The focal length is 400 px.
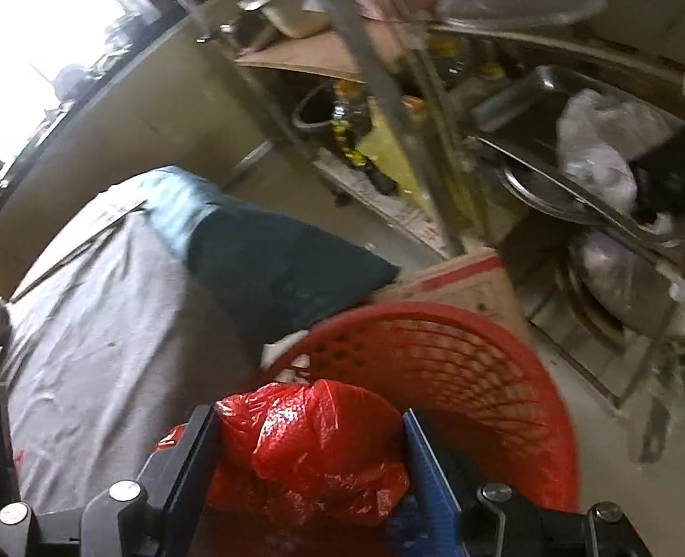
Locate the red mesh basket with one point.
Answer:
(495, 371)

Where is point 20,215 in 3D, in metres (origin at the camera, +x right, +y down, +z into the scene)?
(-1.366, -0.302, 1.297)

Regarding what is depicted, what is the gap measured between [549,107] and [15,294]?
106.9 centimetres

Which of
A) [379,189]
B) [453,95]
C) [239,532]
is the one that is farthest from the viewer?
[379,189]

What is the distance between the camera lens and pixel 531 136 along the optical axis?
0.434 metres

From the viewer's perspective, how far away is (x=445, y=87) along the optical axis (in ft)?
1.379

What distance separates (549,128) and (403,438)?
1.526ft

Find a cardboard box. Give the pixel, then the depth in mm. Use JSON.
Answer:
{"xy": [463, 286], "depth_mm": 421}

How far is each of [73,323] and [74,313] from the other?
0.019 meters

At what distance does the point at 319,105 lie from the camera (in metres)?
0.999

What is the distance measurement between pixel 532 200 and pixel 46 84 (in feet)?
7.475

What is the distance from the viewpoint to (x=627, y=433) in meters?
0.522

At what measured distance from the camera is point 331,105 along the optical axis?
1013mm

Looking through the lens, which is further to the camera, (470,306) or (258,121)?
(258,121)

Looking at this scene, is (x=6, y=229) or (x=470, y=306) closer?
(x=470, y=306)

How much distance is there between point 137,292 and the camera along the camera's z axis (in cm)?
35.1

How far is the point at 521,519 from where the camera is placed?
0.208 ft

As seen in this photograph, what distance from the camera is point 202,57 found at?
1.338 m

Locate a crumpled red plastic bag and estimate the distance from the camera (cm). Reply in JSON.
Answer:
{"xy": [313, 449], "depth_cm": 10.0}

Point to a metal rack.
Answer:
(528, 64)

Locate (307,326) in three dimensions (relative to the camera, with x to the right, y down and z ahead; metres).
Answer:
(-0.036, 0.049, 0.401)
